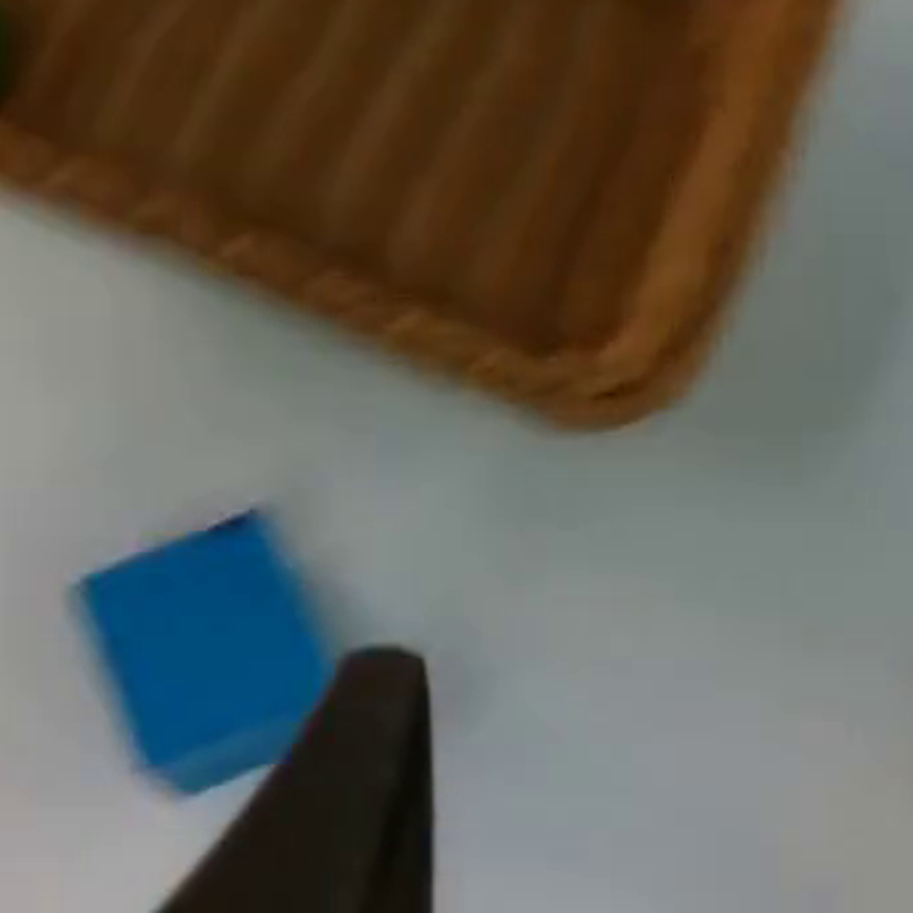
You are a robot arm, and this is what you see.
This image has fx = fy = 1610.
Q: camera to the cube at (218, 667) distance pls
Give it in meters.
A: About 0.386 meters
Q: Ignore everything else; how wide is the cube at (218, 667)? Give it in meters.
A: About 0.049 meters
Q: how far the basket at (425, 35) from the cube at (218, 667)
Give it in meters.
A: About 0.216 meters
